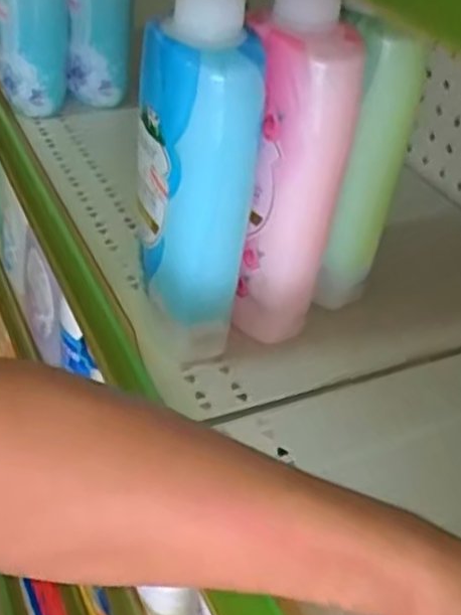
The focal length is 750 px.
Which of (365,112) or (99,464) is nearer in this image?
(99,464)

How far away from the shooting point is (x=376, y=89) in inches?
17.38

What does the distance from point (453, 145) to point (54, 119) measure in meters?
0.387

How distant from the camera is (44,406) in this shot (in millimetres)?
306

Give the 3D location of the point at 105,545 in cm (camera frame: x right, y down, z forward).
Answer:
(-5.1, 9.6, 30.3)

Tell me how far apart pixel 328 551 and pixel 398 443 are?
18.4cm

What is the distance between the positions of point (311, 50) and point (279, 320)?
0.184 meters

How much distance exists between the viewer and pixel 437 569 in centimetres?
29.0

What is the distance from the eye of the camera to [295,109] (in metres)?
0.411

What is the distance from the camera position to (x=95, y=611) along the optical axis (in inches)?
35.96

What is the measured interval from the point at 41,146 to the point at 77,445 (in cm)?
48.5

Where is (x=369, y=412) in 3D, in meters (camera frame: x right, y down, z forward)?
(0.088, 0.066, 0.483)

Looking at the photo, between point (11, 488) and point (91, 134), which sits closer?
point (11, 488)

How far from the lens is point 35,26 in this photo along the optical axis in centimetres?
73.8

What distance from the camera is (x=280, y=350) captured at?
1.681ft

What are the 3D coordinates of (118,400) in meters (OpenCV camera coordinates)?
(-0.049, 0.040, 0.322)

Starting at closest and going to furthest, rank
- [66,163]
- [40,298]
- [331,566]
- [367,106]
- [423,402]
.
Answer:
[331,566]
[367,106]
[423,402]
[66,163]
[40,298]

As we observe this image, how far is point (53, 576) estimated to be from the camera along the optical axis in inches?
12.49

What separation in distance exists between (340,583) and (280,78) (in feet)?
0.822

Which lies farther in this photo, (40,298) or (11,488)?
(40,298)

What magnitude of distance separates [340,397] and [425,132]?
33.3 cm

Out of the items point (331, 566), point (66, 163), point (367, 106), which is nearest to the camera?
point (331, 566)

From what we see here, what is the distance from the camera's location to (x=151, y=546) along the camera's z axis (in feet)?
0.993
